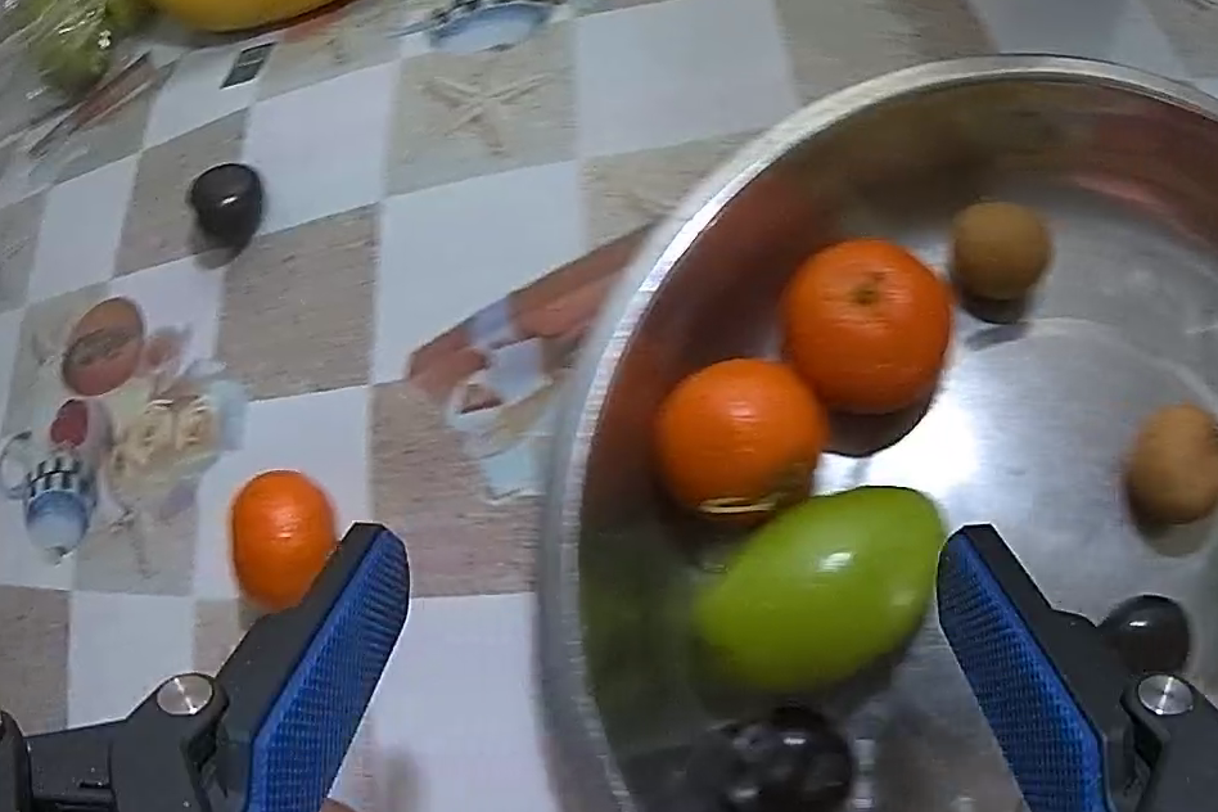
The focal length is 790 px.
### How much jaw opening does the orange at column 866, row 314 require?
3.8 cm.

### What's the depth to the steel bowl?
17.9 cm.

